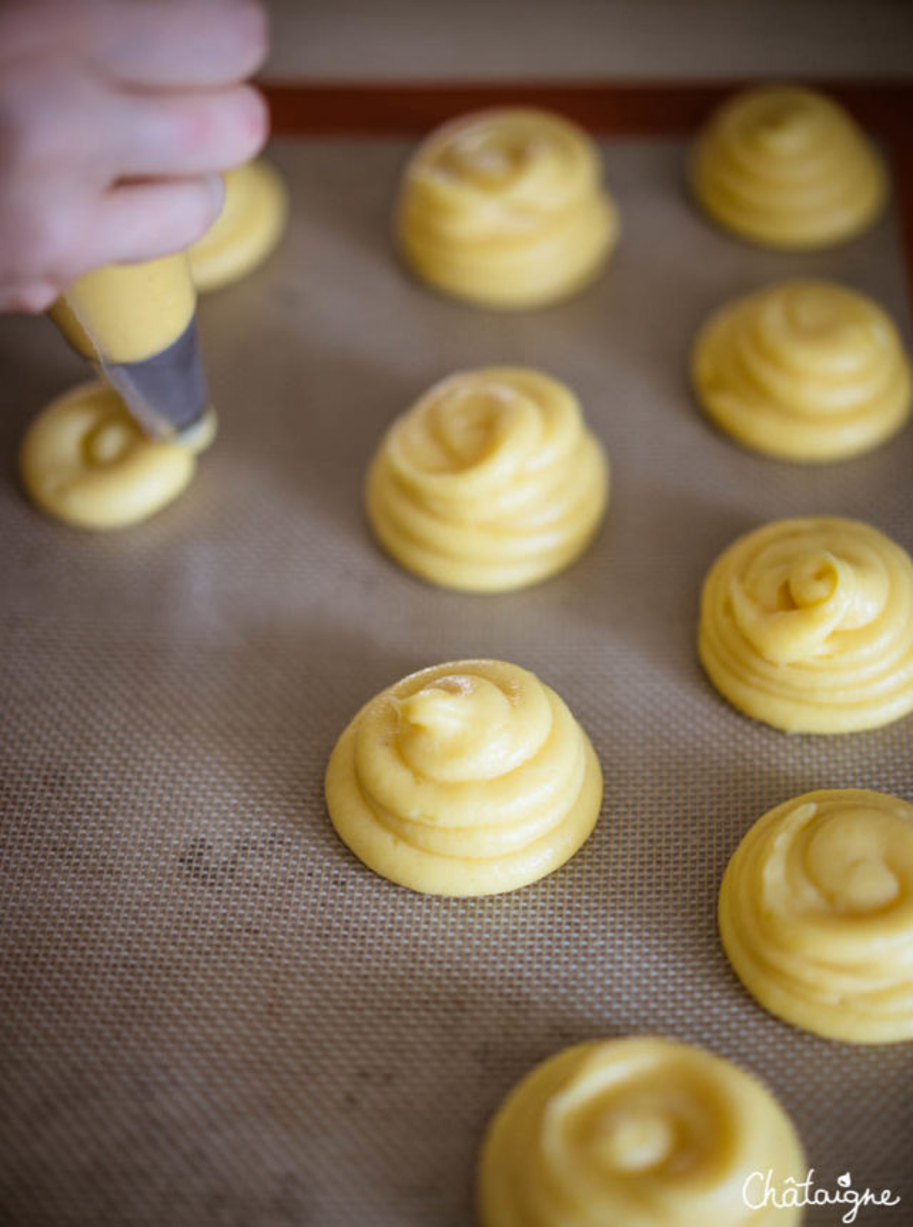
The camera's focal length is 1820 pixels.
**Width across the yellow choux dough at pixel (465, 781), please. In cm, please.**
4.8 cm

